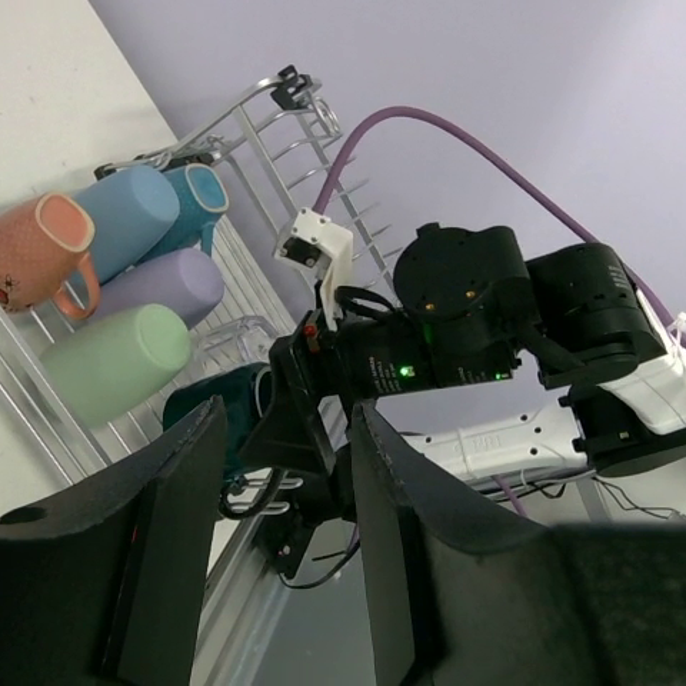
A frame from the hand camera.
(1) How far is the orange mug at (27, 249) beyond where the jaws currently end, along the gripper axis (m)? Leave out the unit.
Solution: 0.208
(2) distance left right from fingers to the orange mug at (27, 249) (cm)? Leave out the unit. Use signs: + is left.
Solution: 18.9
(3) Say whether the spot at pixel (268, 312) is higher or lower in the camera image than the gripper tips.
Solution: higher
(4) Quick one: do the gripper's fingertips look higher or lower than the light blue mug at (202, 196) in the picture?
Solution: lower
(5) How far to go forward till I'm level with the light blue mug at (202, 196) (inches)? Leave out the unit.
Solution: 13.8
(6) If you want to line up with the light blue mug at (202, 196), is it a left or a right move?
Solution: left
